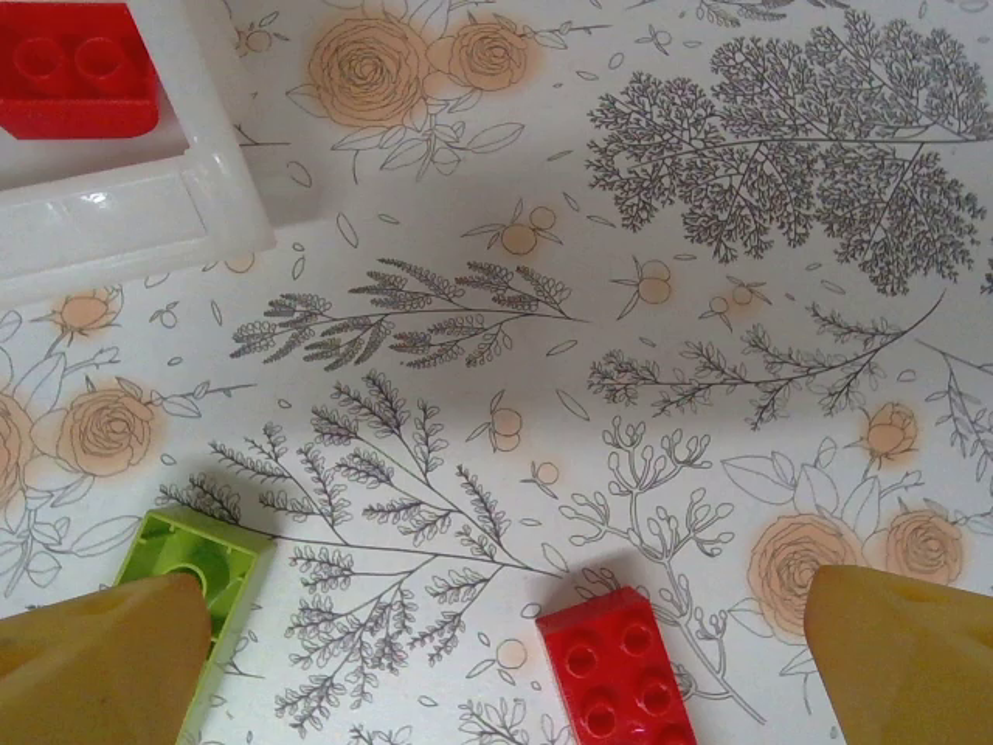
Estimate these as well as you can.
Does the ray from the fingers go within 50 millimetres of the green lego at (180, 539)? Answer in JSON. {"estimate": false}
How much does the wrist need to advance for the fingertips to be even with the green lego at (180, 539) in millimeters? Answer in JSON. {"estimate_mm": 66}
